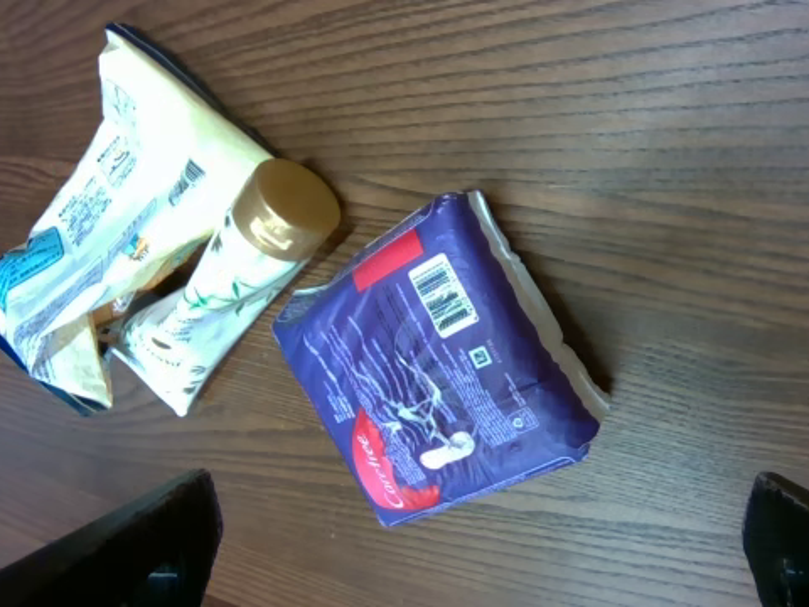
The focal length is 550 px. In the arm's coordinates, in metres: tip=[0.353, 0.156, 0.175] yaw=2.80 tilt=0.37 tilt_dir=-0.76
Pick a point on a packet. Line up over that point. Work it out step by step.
Packet: at (140, 203)
Going straight down, the gripper lands at: (608, 272)
Offset right in the image ≈ -0.262 m
Offset up in the image ≈ 0.026 m
Image right, in the arm's axes = (cos(yaw), sin(yaw)) = (cos(2.80), sin(2.80)) = (-0.942, 0.335)
Image up, in the arm's axes = (-sin(yaw), cos(yaw)) = (-0.335, -0.942)
Move = offset right · image right + offset up · image up = -0.262 · (-0.942, 0.335) + 0.026 · (-0.335, -0.942) = (0.238, -0.112) m
Target = tip + move = (0.353, 0.156) + (0.238, -0.112) = (0.591, 0.044) m
Length of the move = √(0.238² + (-0.112)²) = 0.263 m
Lined up already (within 0.02 m)? 0.263 ≥ 0.02, so no
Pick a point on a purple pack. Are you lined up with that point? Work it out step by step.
Purple pack: at (459, 402)
Going straight down, the gripper lands at: (608, 272)
Offset right in the image ≈ -0.053 m
Offset up in the image ≈ -0.050 m
Image right, in the arm's axes = (cos(yaw), sin(yaw)) = (cos(2.80), sin(2.80)) = (-0.942, 0.335)
Image up, in the arm's axes = (-sin(yaw), cos(yaw)) = (-0.335, -0.942)
Move = offset right · image right + offset up · image up = -0.053 · (-0.942, 0.335) + (-0.050) · (-0.335, -0.942) = (0.067, 0.029) m
Target = tip + move = (0.353, 0.156) + (0.067, 0.029) = (0.420, 0.185) m
Length of the move = √(0.067² + 0.029²) = 0.073 m
Lined up (within 0.02 m)? 0.073 ≥ 0.02, so no
